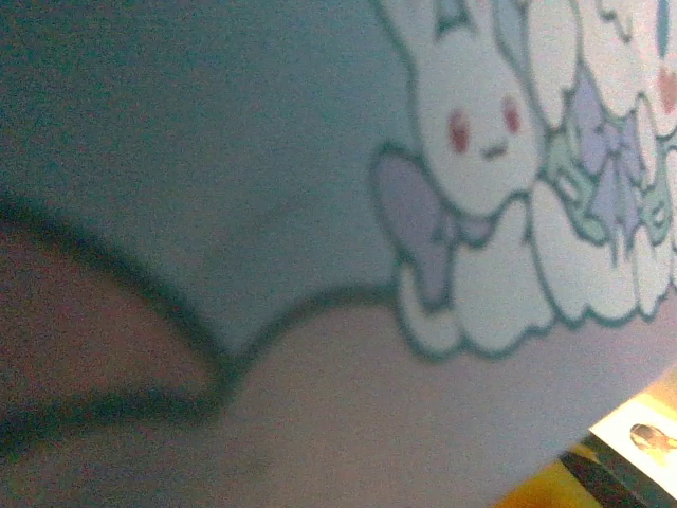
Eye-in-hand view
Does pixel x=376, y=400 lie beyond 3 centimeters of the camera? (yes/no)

Yes

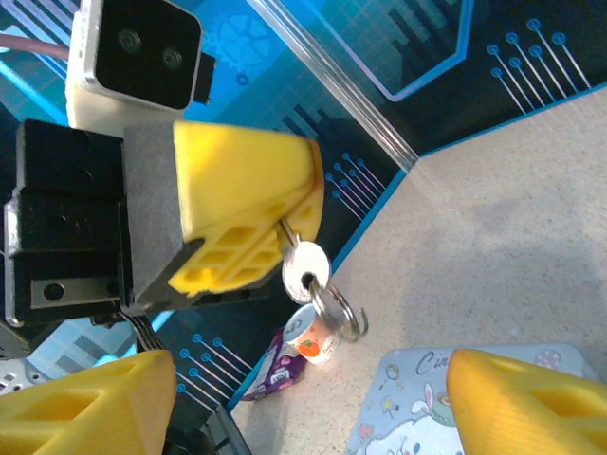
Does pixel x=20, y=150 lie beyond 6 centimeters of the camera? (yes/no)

Yes

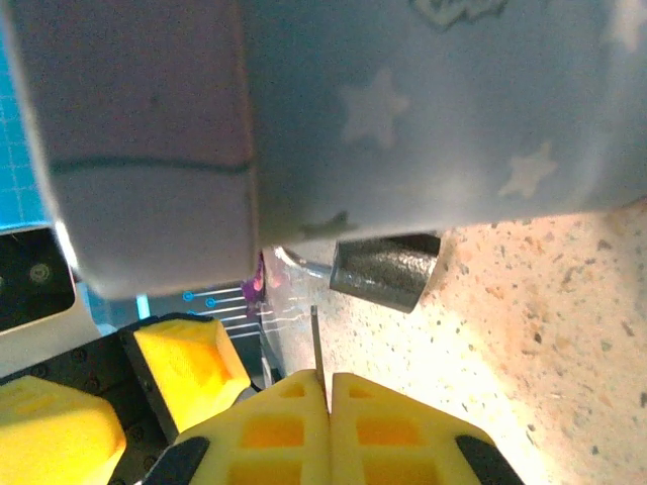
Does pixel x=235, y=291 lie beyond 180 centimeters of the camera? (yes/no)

No

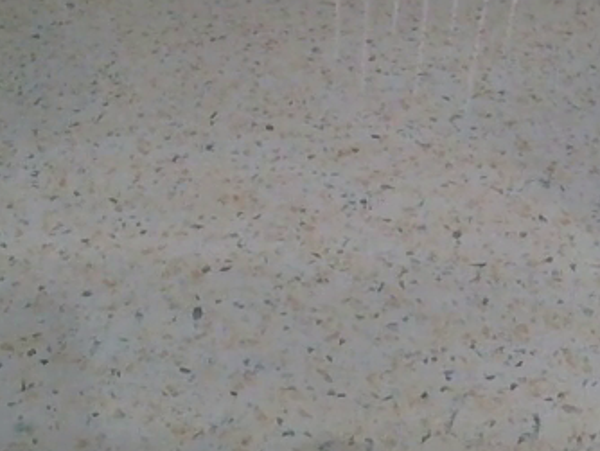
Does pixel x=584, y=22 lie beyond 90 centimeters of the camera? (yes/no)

No

